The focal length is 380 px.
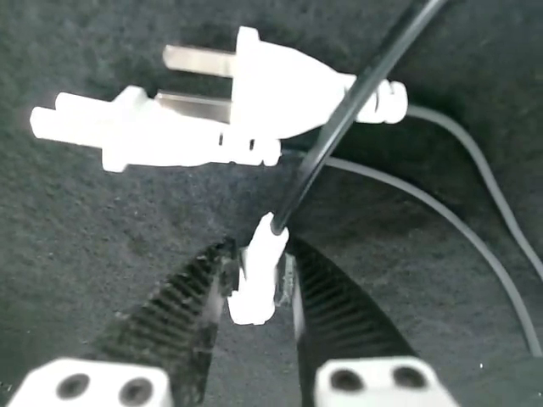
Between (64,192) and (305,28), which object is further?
(64,192)

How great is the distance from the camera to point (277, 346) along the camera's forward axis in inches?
6.76

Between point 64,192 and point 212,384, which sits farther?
point 212,384

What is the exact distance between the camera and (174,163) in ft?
0.300

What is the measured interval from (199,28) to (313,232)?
69 millimetres

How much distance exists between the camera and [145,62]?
3.57 inches

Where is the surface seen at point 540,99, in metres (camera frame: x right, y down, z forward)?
(0.063, -0.023, 0.089)

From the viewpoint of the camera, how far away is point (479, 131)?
9.5cm

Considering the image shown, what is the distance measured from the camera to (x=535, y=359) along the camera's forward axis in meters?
0.164

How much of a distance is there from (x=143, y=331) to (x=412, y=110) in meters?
0.081

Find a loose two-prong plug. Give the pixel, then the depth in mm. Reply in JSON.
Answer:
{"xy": [280, 85], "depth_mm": 82}

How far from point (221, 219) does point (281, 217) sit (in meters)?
0.023

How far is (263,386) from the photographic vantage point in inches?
7.85

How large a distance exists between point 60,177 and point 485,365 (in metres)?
0.186

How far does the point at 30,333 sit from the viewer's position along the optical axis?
0.601ft

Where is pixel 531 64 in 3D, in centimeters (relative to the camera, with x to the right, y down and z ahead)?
(5.8, -2.9, 8.4)

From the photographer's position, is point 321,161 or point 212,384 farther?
point 212,384

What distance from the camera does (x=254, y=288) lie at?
0.122 metres

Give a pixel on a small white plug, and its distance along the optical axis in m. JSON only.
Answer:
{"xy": [255, 284], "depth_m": 0.121}

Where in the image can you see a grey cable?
(465, 228)
